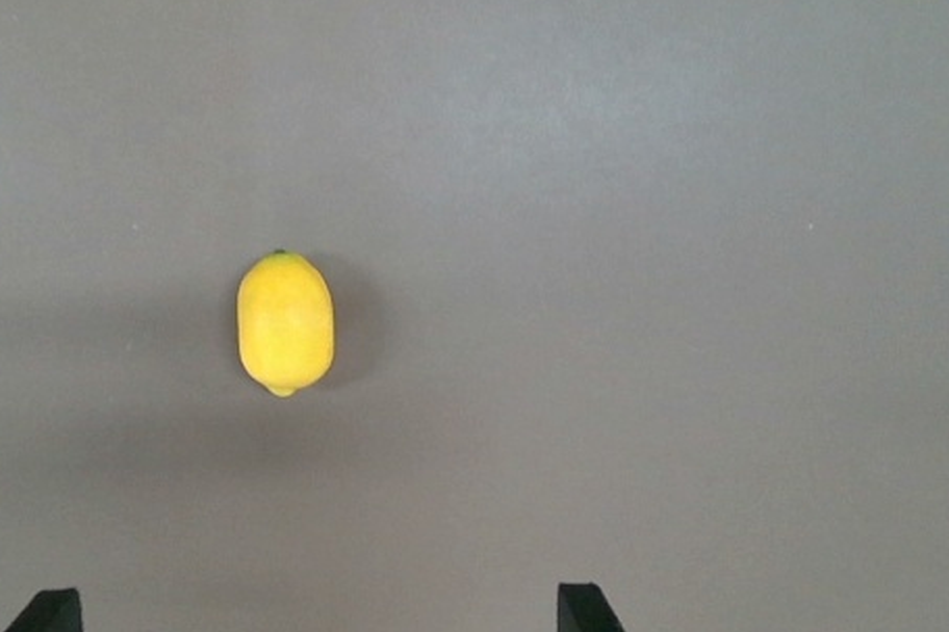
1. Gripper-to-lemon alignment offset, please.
37 mm left and 9 mm up, then it's aligned.
